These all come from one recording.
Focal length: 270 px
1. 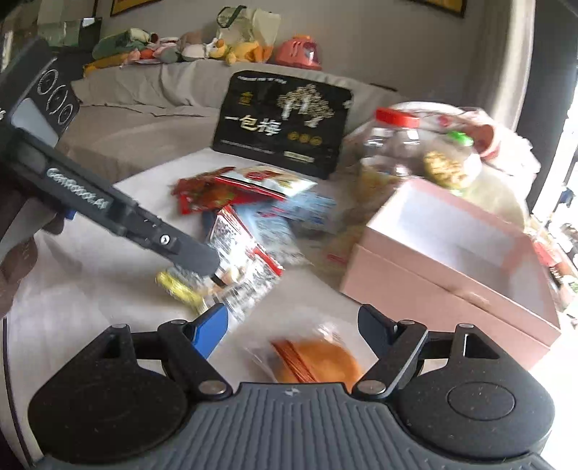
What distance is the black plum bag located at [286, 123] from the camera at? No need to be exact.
Approximately 44 cm.
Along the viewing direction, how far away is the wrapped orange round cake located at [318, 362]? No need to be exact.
The wrapped orange round cake located at [318, 362] sits about 16 cm away.
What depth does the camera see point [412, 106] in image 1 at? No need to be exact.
48 cm.
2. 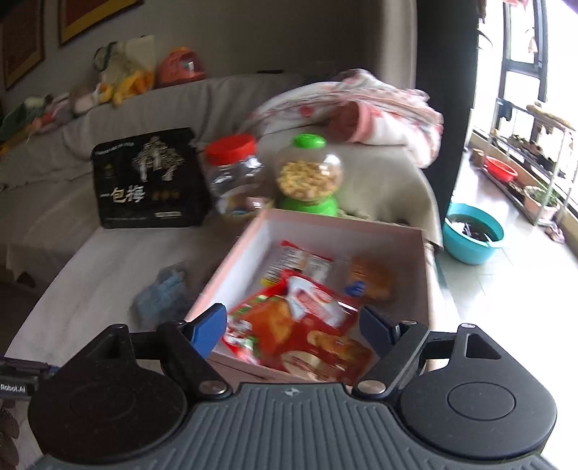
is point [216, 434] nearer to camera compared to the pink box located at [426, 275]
yes
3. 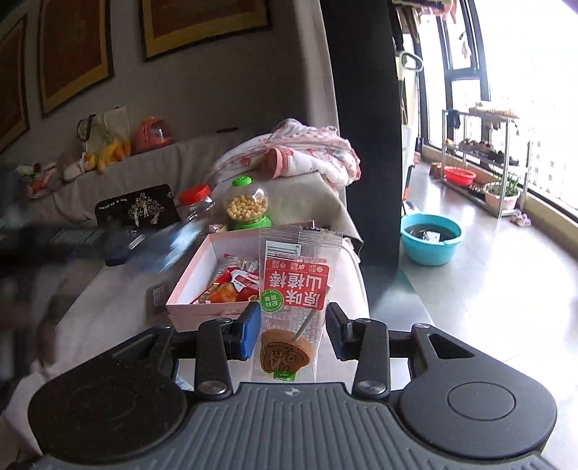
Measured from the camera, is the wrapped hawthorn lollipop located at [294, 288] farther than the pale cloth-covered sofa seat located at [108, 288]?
no
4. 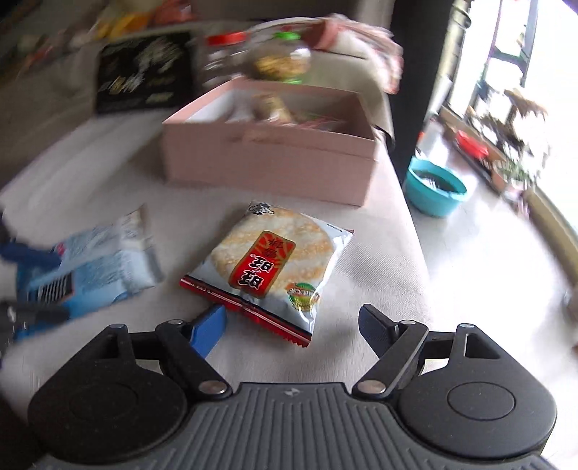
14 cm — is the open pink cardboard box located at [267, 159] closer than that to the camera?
no
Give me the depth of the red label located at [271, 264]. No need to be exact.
Looks like 16 cm.
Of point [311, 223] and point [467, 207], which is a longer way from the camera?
The more distant is point [467, 207].
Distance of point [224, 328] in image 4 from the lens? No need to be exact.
Its depth is about 14 cm.
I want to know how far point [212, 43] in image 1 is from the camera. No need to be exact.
Roughly 102 cm.
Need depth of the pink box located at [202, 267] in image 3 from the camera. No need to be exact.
Approximately 44 cm.
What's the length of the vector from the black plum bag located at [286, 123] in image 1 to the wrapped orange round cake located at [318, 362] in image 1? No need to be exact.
Looks like 40 cm.
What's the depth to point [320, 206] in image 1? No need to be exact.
Point [320, 206] in image 1 sits about 31 cm away.
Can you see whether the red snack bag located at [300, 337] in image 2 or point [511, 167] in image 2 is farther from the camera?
Looks like point [511, 167] in image 2.
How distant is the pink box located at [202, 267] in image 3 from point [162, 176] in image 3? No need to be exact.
~91 cm
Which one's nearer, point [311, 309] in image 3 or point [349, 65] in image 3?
The nearer one is point [311, 309] in image 3.
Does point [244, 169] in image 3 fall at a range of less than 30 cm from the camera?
no
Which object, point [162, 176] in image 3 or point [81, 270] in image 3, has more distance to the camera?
Point [162, 176] in image 3 is the more distant one.
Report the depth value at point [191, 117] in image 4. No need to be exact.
Maybe 27 cm.
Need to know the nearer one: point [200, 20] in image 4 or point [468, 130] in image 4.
The nearer one is point [200, 20] in image 4.
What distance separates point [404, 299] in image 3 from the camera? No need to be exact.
Approximately 114 cm.
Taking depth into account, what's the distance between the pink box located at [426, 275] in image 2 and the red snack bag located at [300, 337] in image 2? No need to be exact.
Roughly 13 cm.
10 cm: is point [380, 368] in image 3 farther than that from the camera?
no
